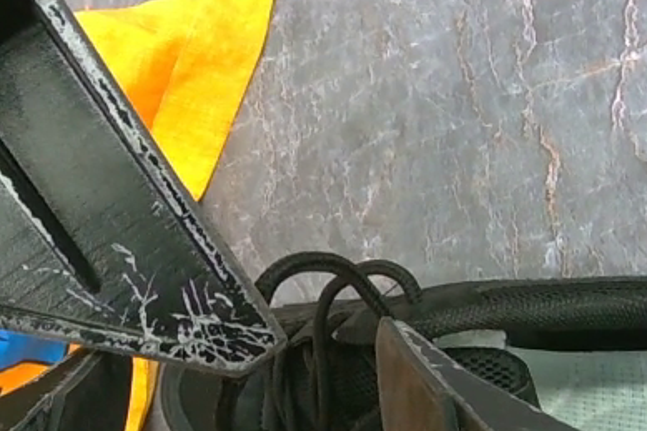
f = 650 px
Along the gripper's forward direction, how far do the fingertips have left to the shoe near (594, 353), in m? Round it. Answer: roughly 0.02 meters
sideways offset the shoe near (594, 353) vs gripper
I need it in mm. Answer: right by 100 millimeters
